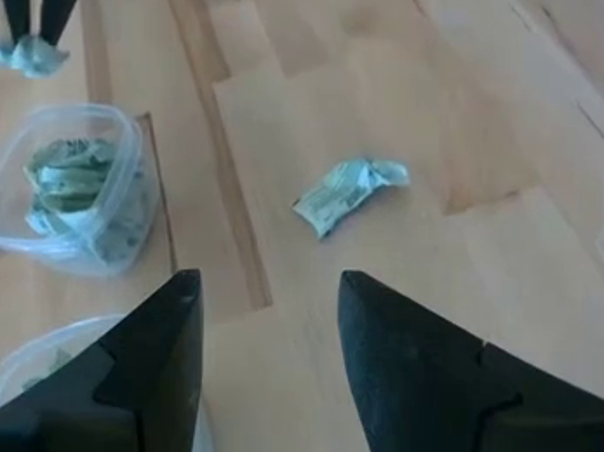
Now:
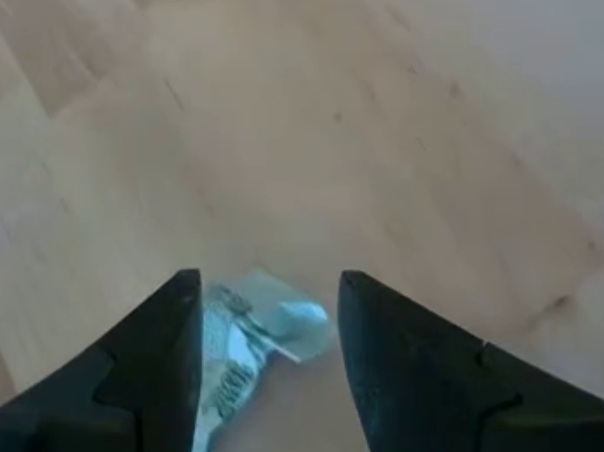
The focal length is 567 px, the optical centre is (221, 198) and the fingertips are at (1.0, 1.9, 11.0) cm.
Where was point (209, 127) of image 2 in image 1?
[370, 97]
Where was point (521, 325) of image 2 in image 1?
[491, 198]
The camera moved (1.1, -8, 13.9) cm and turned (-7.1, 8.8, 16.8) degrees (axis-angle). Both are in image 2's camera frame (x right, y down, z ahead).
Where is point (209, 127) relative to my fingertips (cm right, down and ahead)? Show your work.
Match in image 1: (370, 97)
Lens distortion: small
With the camera's turn undone = (370, 97) rotated by (7.1, -8.8, -16.8) degrees = (239, 0)
Parallax in y = 0 - 127 = -127 px
Pixels from centre = 0 - 198 = -198 px
Depth = (focal length * move down - pixels from centre * move ahead) / parallax = (567 * (-8) - (-198) * 13.9) / (-127) = (-4536 - (-2752.2)) / (-127) = -1783.8 / (-127) = 14.0 cm
Right of the camera = (x - centre x) * depth / focal length = (209 - 221) * 14.0 / 567 = -0.3 cm
Down from the camera = (y - centre y) * depth / focal length = (127 - 198) * 14.0 / 567 = -1.8 cm
Offset = (right, down, depth) - fingertips = (-0.3, -1.8, 14.0) - (1.0, 1.9, 11.0) = (-1.3, -3.7, 3.0) cm
If I closed now, would that point be between the fingertips? no
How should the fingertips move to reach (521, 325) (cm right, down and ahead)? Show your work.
Match in image 1: (491, 198)
Lens distortion: small
With the camera's turn undone = (491, 198) rotated by (7.1, -8.8, -16.8) degrees = (374, 67)
Parallax in y = 67 - 325 = -258 px
Pixels from centre = 67 - 198 = -131 px
Depth = (focal length * move down - pixels from centre * move ahead) / parallax = (567 * (-8) - (-131) * 13.9) / (-258) = (-4536 - (-1820.9)) / (-258) = -2715.1 / (-258) = 10.5 cm
Right of the camera = (x - centre x) * depth / focal length = (521 - 221) * 10.5 / 567 = 5.6 cm
Down from the camera = (y - centre y) * depth / focal length = (325 - 198) * 10.5 / 567 = 2.4 cm
Offset = (right, down, depth) - fingertips = (5.6, 2.4, 10.5) - (1.0, 1.9, 11.0) = (4.6, 0.5, -0.5) cm
If I closed now, would that point be between the fingertips? maybe
